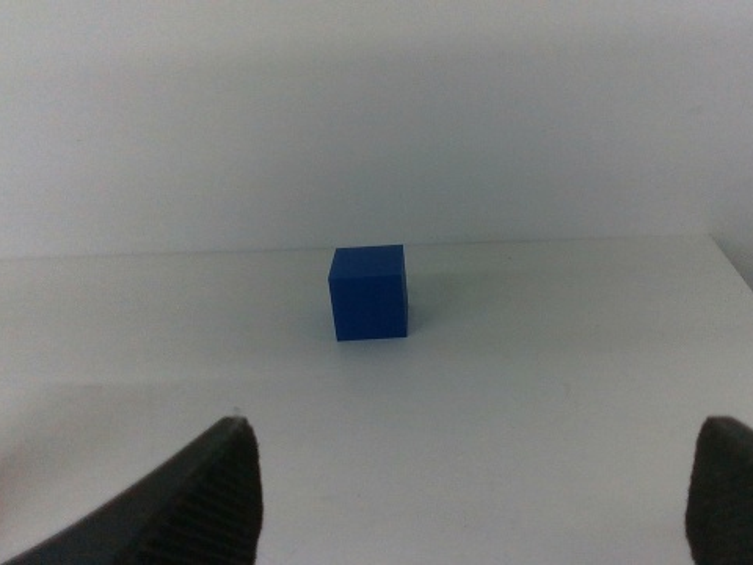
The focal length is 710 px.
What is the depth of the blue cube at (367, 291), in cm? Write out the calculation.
True size ~ 6.7 cm
Edges: (365, 247), (370, 337)
Size in pixels = sqrt((370 - 365)**2 + (337 - 247)**2) = 90 px
Depth = focal length * true size / size in pixels = 710 * 6.7 / 90 = 52.9 cm
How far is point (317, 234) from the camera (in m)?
0.670
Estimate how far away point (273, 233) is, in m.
0.670
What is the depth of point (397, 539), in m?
0.347
